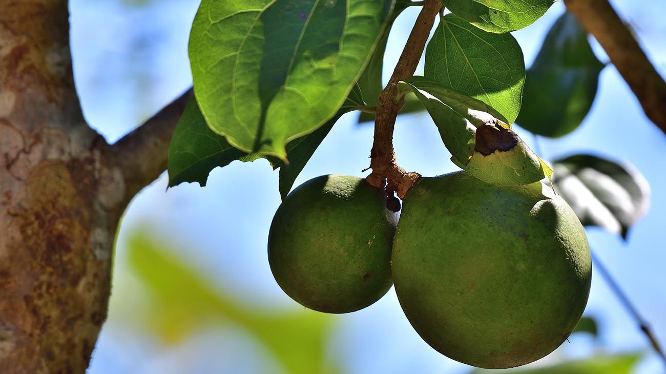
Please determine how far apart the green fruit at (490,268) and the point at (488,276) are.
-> 0.3 centimeters
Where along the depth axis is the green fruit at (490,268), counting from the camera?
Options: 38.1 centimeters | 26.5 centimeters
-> 38.1 centimeters
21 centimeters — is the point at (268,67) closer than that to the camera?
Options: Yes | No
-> No
